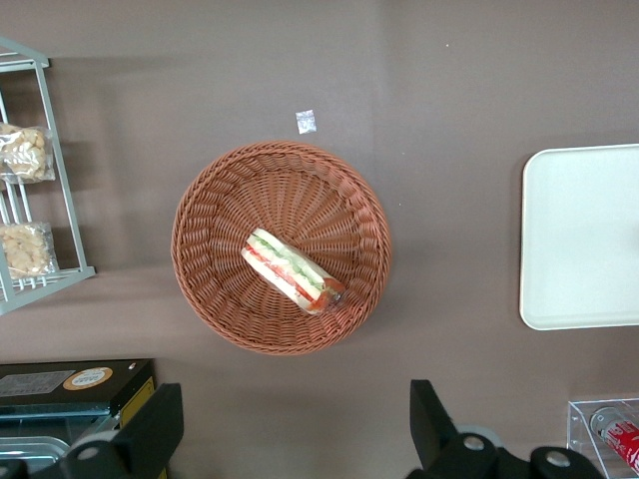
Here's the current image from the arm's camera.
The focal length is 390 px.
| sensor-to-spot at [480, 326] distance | 58 centimetres |
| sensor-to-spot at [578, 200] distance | 54 centimetres |
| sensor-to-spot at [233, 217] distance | 56 centimetres |
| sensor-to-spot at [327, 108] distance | 54 centimetres |
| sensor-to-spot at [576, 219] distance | 55 centimetres |
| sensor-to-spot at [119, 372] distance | 56 centimetres |
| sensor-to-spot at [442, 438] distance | 11 centimetres |
